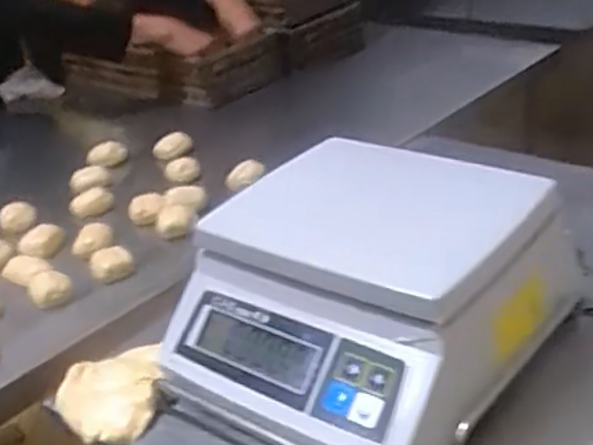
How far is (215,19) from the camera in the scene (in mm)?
1632

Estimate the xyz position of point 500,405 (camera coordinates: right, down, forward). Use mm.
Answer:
(166, 149, 601)

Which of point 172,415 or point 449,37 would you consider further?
point 449,37

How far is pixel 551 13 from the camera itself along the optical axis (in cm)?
207.7

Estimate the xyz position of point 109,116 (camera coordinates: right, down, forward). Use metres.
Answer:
(-0.381, -0.213, 1.656)

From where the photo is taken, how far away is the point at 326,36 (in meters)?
1.544

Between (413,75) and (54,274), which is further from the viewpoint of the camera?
(413,75)

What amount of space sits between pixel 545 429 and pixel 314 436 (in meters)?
0.179

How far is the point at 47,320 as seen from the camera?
907mm

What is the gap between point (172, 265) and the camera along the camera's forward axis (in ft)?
3.409

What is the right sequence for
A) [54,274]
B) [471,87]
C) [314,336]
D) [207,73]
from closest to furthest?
[314,336] → [54,274] → [471,87] → [207,73]

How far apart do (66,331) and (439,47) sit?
1041 millimetres

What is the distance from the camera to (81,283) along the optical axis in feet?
3.196

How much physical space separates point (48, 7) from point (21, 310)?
962 millimetres

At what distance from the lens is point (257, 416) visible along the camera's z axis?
549 millimetres

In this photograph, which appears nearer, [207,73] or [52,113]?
[207,73]

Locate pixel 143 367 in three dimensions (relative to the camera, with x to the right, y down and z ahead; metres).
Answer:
(-0.128, 0.123, 0.654)

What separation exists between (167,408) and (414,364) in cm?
23.0

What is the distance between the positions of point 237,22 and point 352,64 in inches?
11.86

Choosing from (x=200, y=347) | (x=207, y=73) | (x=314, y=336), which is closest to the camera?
(x=314, y=336)

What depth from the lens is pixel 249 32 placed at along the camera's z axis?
1575 mm

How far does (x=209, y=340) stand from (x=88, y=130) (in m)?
1.170

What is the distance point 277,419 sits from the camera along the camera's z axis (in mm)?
540
